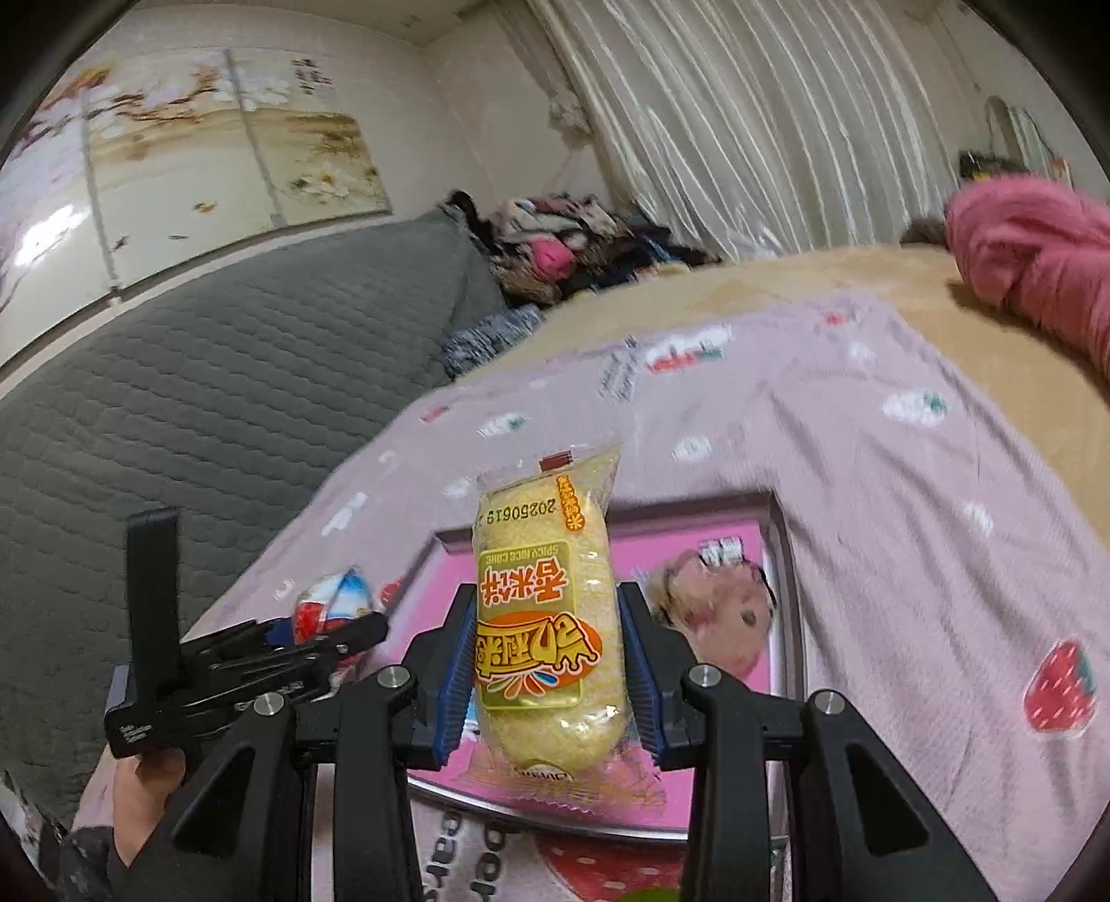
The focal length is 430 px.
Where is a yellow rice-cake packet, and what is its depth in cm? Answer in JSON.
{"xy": [549, 659], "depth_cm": 9.4}
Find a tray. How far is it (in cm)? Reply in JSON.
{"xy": [645, 537], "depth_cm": 32.2}
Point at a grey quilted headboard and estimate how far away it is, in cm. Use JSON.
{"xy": [221, 399], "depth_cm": 62.8}
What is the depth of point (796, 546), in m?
0.252
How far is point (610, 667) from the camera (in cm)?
9.4
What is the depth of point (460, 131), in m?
1.959
